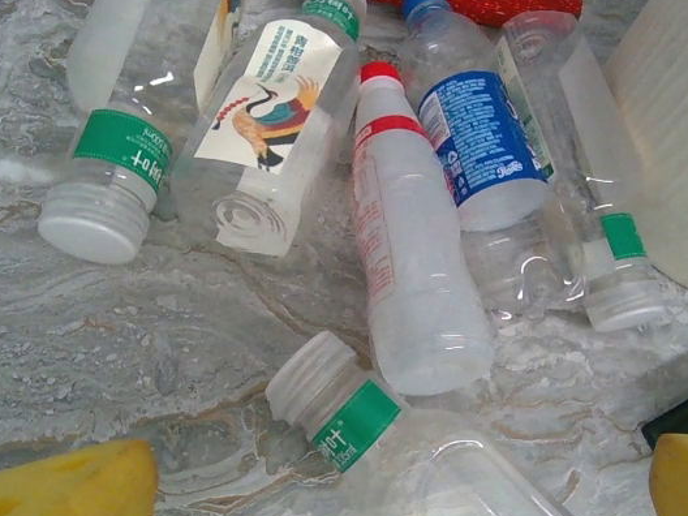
### In this photo, which way should my eyes move to go from the red-capped whitish bottle @ (407, 288) to the crane-label bottle @ (276, 117), right or left?
A) right
B) left
B

### Sweeping the red-capped whitish bottle @ (407, 288) closer to the crane-label bottle @ (276, 117): fingers go on which side of the red-capped whitish bottle @ (407, 288), left or right, in the camera view?
A) left
B) right
B

### If a printer prints this photo starting from its top edge, which of the crane-label bottle @ (276, 117) or the red-capped whitish bottle @ (407, 288) gets printed first?
A) the crane-label bottle
B) the red-capped whitish bottle
A

